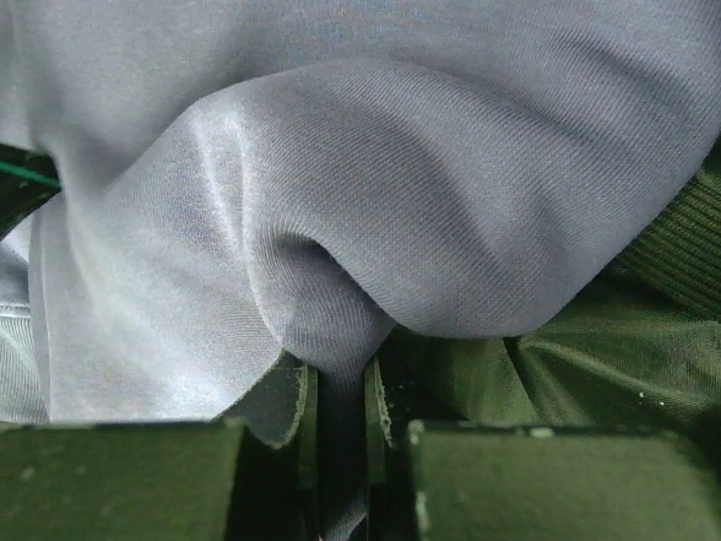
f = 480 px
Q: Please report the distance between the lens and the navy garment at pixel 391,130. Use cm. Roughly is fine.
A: Roughly 11 cm.
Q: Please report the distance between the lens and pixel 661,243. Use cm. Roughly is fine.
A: Roughly 11 cm.
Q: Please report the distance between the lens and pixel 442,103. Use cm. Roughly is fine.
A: Roughly 11 cm.
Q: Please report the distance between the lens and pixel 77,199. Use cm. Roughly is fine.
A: Roughly 17 cm.
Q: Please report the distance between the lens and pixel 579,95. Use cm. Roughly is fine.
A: Roughly 11 cm.
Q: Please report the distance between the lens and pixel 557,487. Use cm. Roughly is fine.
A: Roughly 3 cm.
